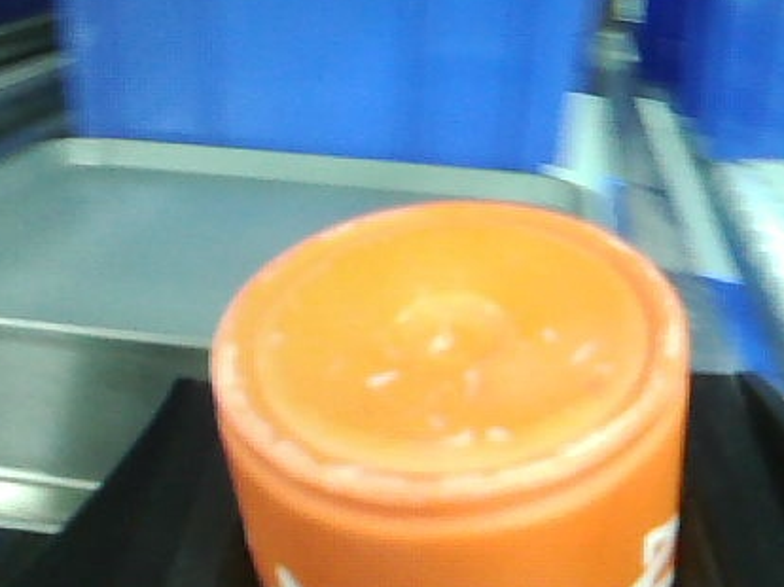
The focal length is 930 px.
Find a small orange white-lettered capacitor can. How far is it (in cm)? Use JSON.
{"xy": [451, 379], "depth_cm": 8.4}
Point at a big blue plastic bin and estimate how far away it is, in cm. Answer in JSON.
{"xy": [322, 23], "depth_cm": 56.3}
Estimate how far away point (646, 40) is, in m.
0.897
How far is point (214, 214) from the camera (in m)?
0.533
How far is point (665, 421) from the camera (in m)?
0.083
